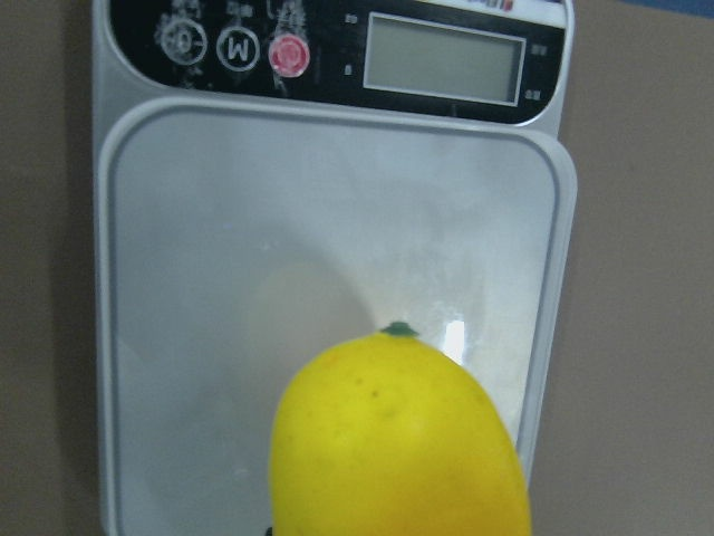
**Hey, how wide's the display? (Unit: centimetres) Tell me briefly.**
2.1 centimetres wide.

**From the camera's point of view, is the display or the mango farther away? Answer in a sentence.**
The display is farther.

**Say how far the display near (443, 56) is from the mango near (402, 448). (Unit: centimetres) Tell me briefly.**
Around 11.5 centimetres.

